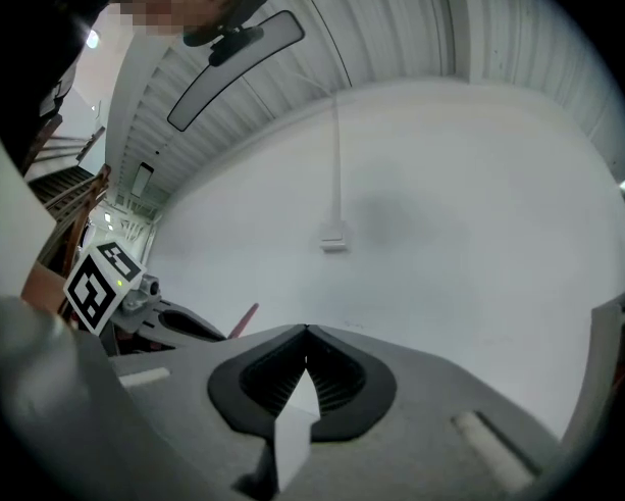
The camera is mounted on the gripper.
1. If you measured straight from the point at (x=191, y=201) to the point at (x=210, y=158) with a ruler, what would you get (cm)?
66.0 centimetres or so.
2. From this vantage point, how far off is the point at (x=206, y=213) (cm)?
Close to 100.8 centimetres.
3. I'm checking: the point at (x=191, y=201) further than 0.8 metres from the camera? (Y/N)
Y
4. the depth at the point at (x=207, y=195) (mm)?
Its depth is about 1128 millimetres.
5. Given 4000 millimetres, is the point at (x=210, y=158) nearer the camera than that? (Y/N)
Y
